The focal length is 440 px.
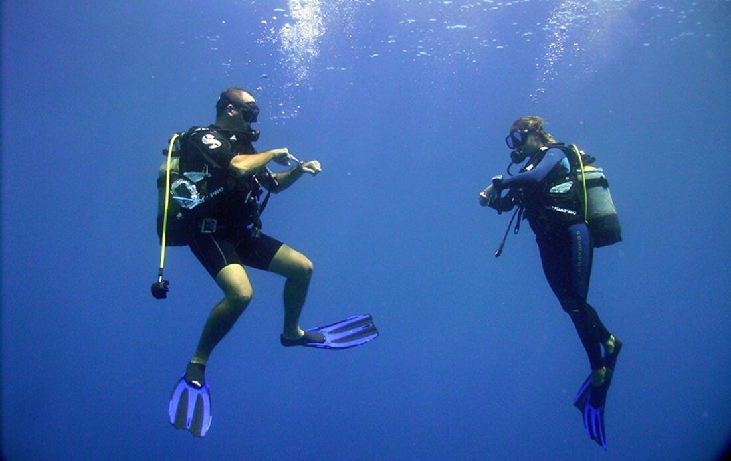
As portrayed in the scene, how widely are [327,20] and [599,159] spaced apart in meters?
22.5

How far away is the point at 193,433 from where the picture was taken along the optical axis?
414 cm

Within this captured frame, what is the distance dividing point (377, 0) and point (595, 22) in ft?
25.8

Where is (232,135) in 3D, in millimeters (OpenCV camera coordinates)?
(-1389, -994, 4570)

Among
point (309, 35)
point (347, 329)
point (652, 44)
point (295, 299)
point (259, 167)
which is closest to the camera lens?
point (259, 167)

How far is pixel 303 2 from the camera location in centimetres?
1262

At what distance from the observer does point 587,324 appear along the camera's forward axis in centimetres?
530

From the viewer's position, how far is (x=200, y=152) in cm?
427

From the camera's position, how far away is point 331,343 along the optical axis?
5.77 m

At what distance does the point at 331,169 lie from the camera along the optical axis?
26.3 meters

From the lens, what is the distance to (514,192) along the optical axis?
571 cm

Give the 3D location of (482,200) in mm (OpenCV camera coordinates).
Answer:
(1488, -386, 5594)

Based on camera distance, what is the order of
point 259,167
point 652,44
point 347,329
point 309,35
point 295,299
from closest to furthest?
point 259,167 < point 295,299 < point 347,329 < point 309,35 < point 652,44

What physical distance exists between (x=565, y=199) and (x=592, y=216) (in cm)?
42

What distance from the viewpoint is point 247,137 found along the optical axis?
15.5 feet

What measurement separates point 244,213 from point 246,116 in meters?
1.05

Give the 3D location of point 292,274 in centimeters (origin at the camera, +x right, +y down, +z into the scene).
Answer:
(-86, 52, 515)

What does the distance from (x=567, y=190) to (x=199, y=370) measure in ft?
15.2

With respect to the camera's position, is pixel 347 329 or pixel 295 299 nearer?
pixel 295 299

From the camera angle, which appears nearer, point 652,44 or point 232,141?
point 232,141

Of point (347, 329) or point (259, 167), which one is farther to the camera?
point (347, 329)

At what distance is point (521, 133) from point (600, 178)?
1.12m

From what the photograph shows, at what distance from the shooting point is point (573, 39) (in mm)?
16234
